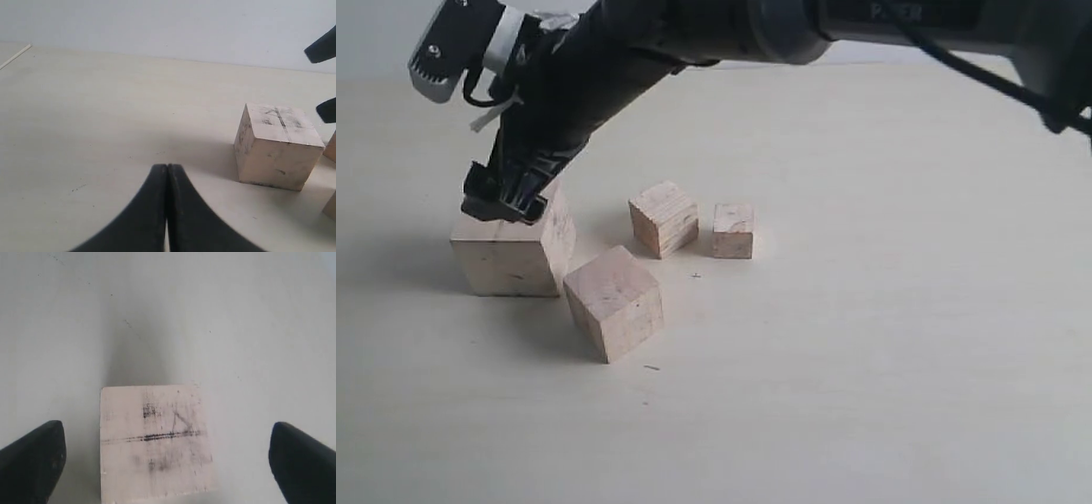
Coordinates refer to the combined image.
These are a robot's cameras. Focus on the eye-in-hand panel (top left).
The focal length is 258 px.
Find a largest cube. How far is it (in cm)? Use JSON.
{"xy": [276, 148], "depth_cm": 29.9}
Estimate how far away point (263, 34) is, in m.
0.619
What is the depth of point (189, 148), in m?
0.387
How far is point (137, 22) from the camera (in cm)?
63.1
